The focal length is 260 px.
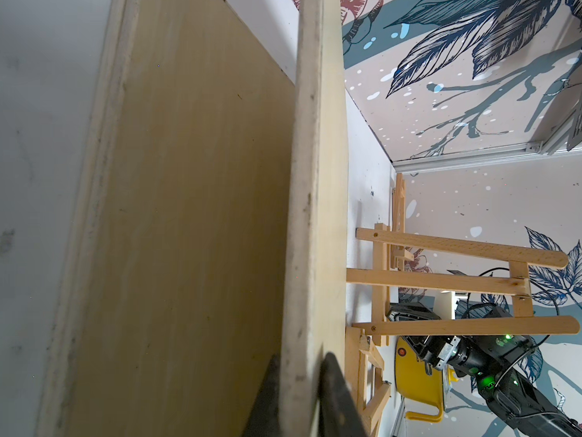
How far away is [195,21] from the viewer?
15.8 cm

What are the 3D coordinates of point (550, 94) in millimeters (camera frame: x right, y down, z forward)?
(556, -248, 538)

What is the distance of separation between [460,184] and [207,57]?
3.021ft

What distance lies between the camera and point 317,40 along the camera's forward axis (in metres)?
0.085

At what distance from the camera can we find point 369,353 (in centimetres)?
38.9

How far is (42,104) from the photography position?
111 millimetres

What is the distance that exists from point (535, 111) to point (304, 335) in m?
0.822

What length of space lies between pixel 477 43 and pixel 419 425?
100.9 centimetres

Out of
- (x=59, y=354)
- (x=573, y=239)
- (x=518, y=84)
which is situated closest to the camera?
(x=59, y=354)

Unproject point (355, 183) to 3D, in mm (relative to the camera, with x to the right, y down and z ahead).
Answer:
(123, -62, 488)

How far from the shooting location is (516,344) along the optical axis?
1.366ft

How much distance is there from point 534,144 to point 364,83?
0.614 m

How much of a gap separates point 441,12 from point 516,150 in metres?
0.624

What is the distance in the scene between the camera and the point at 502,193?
0.783m

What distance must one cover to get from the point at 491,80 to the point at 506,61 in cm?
5.2

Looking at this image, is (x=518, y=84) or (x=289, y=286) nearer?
(x=289, y=286)

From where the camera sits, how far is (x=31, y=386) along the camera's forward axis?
0.346 feet

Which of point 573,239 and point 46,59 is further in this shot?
point 573,239

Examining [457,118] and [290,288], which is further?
[457,118]

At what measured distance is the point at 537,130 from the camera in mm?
675

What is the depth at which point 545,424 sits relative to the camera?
40.2 cm

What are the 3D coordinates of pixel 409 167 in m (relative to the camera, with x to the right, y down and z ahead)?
(0.430, -0.173, 0.930)

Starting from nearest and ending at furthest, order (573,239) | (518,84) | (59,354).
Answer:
1. (59,354)
2. (518,84)
3. (573,239)
